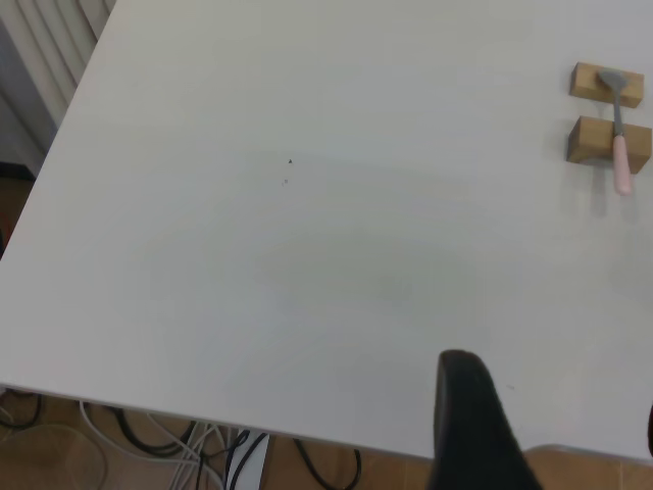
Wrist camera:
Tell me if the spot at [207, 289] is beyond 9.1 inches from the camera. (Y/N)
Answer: Y
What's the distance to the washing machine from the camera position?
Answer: The camera can't see the washing machine from here.
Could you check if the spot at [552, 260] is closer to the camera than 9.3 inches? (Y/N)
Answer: N
